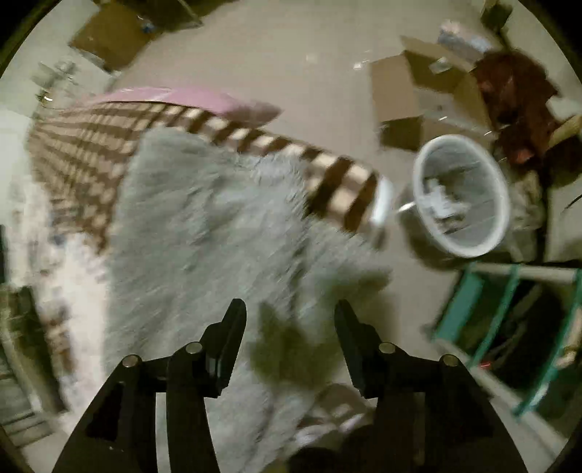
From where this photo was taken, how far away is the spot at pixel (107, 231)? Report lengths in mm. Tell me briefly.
Measured from the camera, the spot at pixel (107, 231) is 198 millimeters away.
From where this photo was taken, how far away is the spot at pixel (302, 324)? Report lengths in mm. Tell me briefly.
Measured from the camera, the spot at pixel (302, 324) is 179 millimeters away.
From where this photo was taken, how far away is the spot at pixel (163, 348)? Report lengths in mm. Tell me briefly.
Measured from the camera, the spot at pixel (163, 348) is 173 millimeters away.
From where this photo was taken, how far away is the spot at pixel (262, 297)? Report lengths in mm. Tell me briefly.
Measured from the camera, the spot at pixel (262, 297) is 176 millimeters away.
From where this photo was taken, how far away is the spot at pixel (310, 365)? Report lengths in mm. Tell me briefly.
Measured from the camera, the spot at pixel (310, 365) is 176 millimeters away.
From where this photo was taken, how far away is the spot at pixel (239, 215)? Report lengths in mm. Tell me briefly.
Measured from the camera, the spot at pixel (239, 215) is 184 millimeters away.
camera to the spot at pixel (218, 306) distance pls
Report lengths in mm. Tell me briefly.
Measured from the camera, the spot at pixel (218, 306) is 177 millimeters away.
